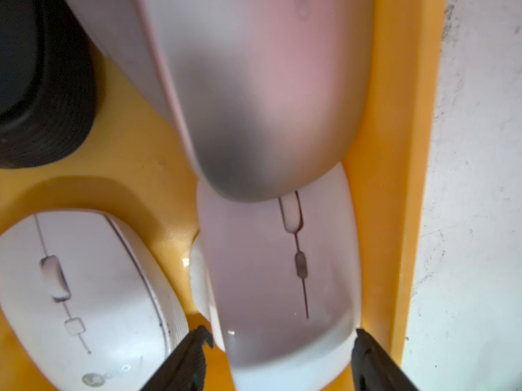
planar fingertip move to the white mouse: 8.5 cm left / 0.7 cm up
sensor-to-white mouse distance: 10.4 cm
